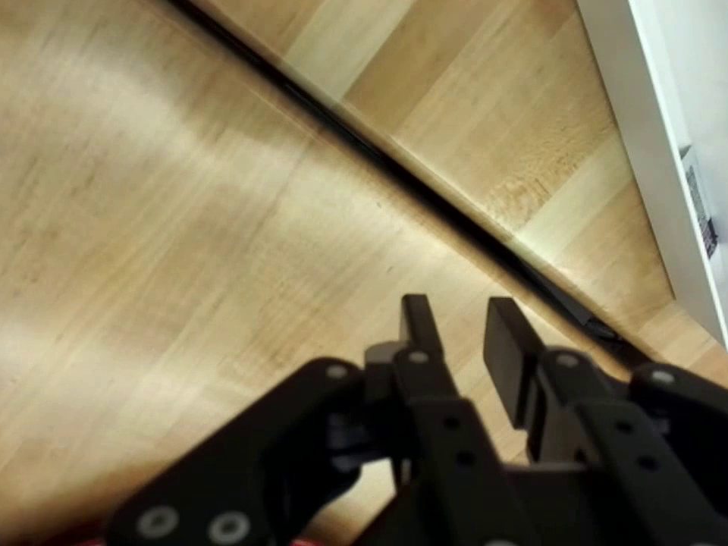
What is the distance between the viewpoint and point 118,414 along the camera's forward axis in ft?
0.873

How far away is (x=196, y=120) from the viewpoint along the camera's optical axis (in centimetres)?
20.9

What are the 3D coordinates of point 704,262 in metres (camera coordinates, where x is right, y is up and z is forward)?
(0.146, 0.004, 0.239)

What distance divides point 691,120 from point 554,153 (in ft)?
0.195

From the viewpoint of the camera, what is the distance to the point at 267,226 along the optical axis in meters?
0.236

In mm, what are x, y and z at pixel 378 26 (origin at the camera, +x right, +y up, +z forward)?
(5, 91, 205)

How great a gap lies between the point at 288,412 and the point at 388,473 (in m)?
0.242

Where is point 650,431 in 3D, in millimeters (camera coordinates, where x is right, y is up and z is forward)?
(49, -27, 96)

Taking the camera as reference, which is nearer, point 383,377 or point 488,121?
point 383,377

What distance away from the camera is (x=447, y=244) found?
0.257 meters

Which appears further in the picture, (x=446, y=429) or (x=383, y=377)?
(x=383, y=377)

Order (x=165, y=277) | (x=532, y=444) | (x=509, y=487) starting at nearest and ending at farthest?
(x=509, y=487) < (x=532, y=444) < (x=165, y=277)

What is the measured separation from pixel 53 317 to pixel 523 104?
21.7 cm

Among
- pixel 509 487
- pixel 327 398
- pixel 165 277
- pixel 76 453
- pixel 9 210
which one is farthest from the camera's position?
pixel 76 453

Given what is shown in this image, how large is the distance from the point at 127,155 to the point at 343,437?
0.150 metres

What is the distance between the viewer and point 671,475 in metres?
0.084

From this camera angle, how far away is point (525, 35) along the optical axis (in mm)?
217

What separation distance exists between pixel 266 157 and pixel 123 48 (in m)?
0.062

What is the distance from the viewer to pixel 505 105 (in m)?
0.229

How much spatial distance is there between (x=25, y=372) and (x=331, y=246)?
0.146m

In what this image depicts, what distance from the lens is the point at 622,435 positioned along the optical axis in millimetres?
94

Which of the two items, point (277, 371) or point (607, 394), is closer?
point (607, 394)

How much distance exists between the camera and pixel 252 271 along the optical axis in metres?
0.244
